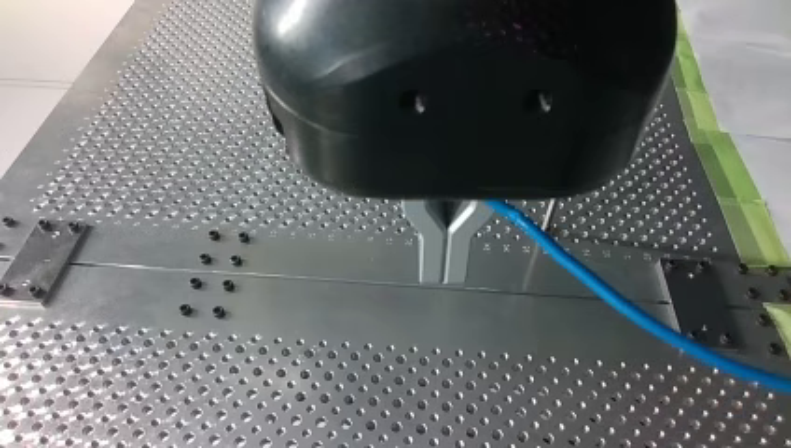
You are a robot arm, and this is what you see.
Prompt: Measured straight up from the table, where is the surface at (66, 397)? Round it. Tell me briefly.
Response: Measured up from the table, the surface at (66, 397) is at 0cm.

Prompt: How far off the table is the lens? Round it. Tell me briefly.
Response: The lens's height over the table is 44cm.

